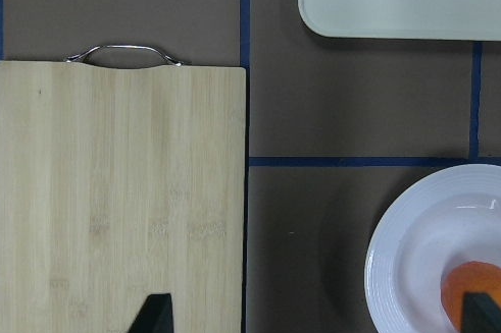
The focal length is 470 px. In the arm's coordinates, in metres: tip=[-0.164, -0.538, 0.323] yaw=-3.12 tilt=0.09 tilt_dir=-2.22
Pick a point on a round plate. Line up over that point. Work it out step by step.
Round plate: at (485, 213)
Going straight down, the gripper lands at: (271, 179)
Offset right in the image ≈ 0.220 m
Offset up in the image ≈ -0.037 m
Image right, in the arm's axes = (cos(yaw), sin(yaw)) = (cos(-3.12), sin(-3.12)) = (-1.000, -0.022)
Image up, in the arm's axes = (-sin(yaw), cos(yaw)) = (0.022, -1.000)
Move = offset right * image right + offset up * image up = 0.220 * (-1.000, -0.022) + (-0.037) * (0.022, -1.000) = (-0.221, 0.032) m
Goal = tip + move = (-0.164, -0.538) + (-0.221, 0.032) = (-0.385, -0.506) m
Length of the move = sqrt((-0.221)^2 + 0.032^2) = 0.223 m
Lined up before moving (within 0.02 m)? 0.223 >= 0.02, so no
